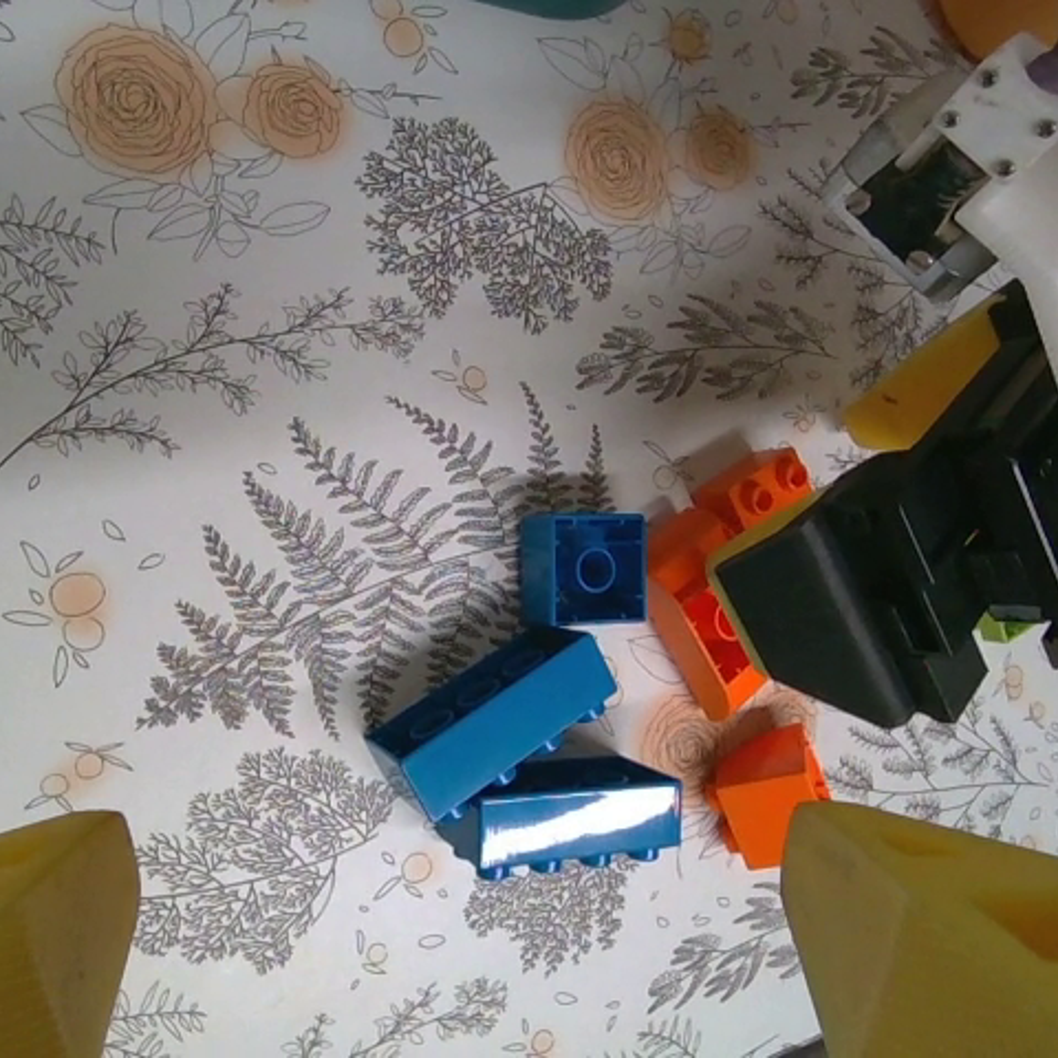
Q: How much length does the blue lego at pixel [508, 710] have in centimeters? Roughly is fine. Just the number.
A: 6
Q: What's the camera's distance to the blue brick at pixel [585, 810] in centimeters? Roughly is fine. Just the number.
A: 23
